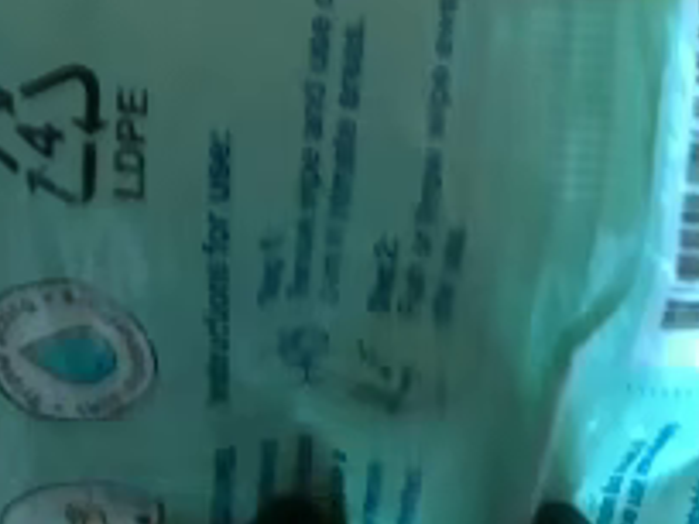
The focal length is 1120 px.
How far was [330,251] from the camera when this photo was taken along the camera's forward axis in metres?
0.078

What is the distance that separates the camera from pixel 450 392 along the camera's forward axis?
0.273ft

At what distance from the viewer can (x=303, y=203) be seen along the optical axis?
0.077 m

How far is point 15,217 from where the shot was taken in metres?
0.078

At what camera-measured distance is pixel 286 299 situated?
80 mm

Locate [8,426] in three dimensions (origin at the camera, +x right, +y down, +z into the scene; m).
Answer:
(-0.026, 0.012, 0.088)

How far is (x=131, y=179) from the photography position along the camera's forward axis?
7.6 centimetres

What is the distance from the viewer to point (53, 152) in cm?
7.6

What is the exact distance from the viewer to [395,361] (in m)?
0.082

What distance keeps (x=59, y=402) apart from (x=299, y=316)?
0.78 inches

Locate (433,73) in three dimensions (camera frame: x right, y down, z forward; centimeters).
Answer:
(0.6, -1.2, 7.2)

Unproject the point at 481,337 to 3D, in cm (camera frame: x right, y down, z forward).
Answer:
(1.0, 0.5, 8.0)

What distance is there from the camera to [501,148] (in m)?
0.074

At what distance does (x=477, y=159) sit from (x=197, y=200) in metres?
0.019

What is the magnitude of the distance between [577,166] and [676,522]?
0.115 ft

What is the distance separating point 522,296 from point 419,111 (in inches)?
0.61

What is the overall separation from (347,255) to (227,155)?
1.1cm
